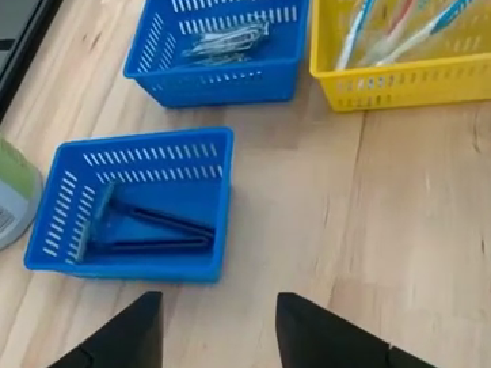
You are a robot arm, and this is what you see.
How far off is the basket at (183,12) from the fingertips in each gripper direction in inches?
0.4 in to the left, 4.6 in up and 15.0 in forward.
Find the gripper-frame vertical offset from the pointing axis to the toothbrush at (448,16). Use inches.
3.9 in up in the tool frame.
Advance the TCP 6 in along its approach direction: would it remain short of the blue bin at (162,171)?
yes
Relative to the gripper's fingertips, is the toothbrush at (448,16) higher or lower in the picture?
The toothbrush at (448,16) is higher in the picture.
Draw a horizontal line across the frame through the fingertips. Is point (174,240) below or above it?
In the frame, point (174,240) is above the fingertips.
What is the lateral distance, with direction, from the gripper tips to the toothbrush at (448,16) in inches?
For the toothbrush at (448,16): 7.3 in to the right.
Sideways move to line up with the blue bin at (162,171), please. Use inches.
It comes to 1.1 in to the left.
